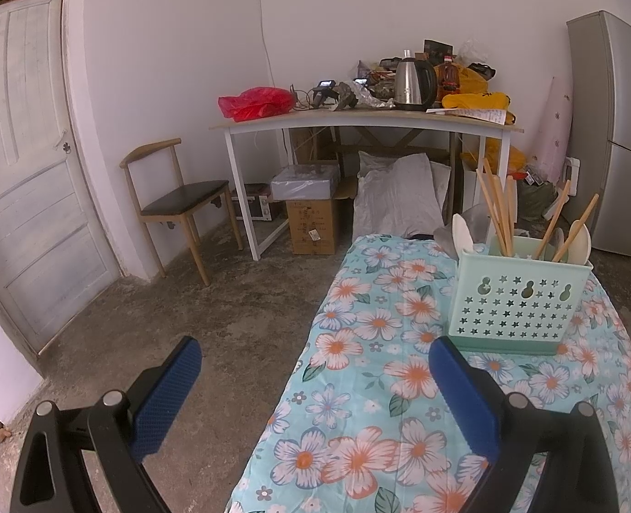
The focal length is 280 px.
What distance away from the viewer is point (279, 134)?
2072mm

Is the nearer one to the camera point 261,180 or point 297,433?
point 297,433

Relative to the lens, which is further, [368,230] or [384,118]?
[368,230]

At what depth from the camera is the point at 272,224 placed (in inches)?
71.32

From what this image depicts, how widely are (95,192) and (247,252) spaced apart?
0.979 metres

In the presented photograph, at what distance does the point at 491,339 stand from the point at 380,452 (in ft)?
0.663

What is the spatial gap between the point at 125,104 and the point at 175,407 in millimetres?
1607

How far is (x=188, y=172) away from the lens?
1.579m

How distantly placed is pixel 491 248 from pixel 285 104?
1.076 metres

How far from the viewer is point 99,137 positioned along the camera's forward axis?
3.237 feet

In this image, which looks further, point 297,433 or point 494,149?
point 494,149

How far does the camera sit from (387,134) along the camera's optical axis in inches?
69.64

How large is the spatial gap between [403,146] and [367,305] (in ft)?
5.235

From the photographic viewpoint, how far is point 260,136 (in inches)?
81.38

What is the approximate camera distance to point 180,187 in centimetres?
142.2

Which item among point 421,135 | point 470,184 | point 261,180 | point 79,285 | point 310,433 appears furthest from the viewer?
point 261,180

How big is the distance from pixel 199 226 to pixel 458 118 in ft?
5.242

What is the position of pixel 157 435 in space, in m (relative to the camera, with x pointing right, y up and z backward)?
(-0.050, -0.057, -0.066)

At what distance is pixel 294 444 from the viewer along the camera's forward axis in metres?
0.243

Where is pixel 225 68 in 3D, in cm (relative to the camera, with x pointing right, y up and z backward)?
(-65.0, 138.2, -165.7)

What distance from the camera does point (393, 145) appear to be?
176.7cm

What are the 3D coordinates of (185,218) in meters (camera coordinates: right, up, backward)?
(-0.569, 0.168, -1.142)

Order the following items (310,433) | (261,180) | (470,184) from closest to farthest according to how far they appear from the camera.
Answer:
1. (310,433)
2. (470,184)
3. (261,180)
